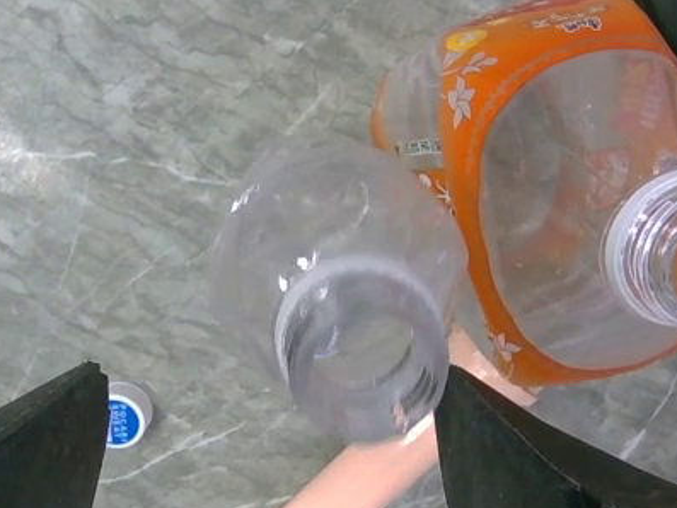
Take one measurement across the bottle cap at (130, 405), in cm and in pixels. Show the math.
Real span ≈ 3.1 cm
Opposite edges: (129, 446), (131, 383)
Apparent span = √((131 − 129)² + (446 − 383)²) = 63 px
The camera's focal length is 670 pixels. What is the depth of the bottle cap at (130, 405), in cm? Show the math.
Distance = focal length × real span / apparent span = 670 × 3.1 / 63 = 33.0 cm
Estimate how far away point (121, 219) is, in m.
0.315
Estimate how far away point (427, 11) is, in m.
0.287
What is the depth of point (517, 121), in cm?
15.7
